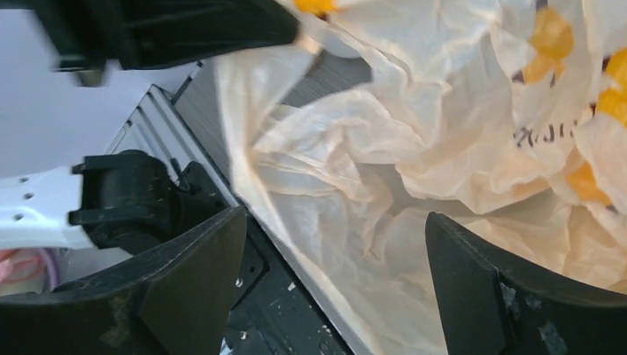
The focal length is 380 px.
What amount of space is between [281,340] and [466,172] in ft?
0.845

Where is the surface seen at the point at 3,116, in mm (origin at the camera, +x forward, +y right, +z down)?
(561, -431, -85)

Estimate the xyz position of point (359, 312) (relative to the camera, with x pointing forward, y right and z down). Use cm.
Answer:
(21.9, 2.7, 7.8)

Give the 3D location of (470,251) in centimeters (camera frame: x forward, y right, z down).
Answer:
(9.9, 4.2, 2.0)

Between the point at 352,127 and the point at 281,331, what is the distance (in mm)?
246

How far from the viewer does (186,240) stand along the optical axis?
0.115m

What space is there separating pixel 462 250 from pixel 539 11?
0.104 m

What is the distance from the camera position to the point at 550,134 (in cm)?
16.7

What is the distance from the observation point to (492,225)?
21.5 centimetres

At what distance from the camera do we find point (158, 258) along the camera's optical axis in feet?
0.331

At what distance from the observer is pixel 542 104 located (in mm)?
162

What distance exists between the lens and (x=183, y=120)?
1.895ft

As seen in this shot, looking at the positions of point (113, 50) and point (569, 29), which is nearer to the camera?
point (569, 29)

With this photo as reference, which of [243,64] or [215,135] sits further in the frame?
[215,135]

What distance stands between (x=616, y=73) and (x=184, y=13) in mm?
187

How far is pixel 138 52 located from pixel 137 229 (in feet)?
0.672

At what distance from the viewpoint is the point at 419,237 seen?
0.834 ft

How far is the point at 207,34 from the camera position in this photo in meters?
0.189

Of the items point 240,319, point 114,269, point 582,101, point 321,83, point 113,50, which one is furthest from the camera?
point 321,83

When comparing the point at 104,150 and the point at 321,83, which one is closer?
the point at 321,83

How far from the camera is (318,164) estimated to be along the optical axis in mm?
214

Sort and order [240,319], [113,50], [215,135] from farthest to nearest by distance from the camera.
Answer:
[215,135] > [240,319] > [113,50]

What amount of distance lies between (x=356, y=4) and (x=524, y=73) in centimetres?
7.7
